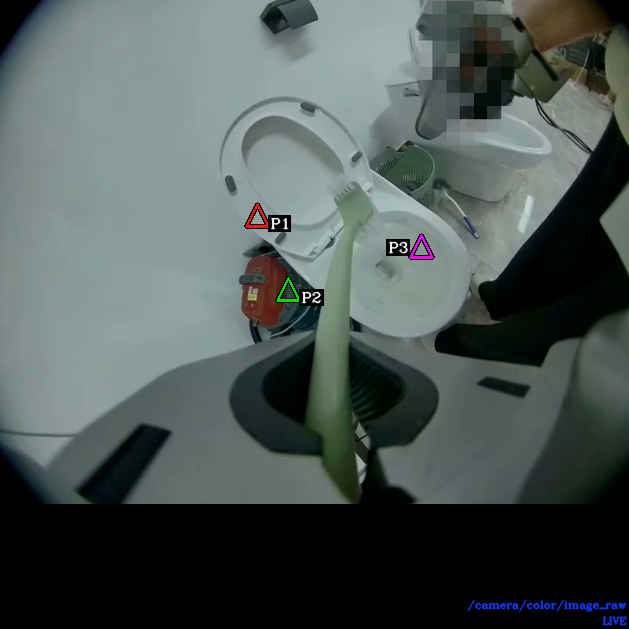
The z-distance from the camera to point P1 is 41 centimetres.
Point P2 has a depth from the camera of 65 centimetres.
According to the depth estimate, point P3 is 48 centimetres from the camera.
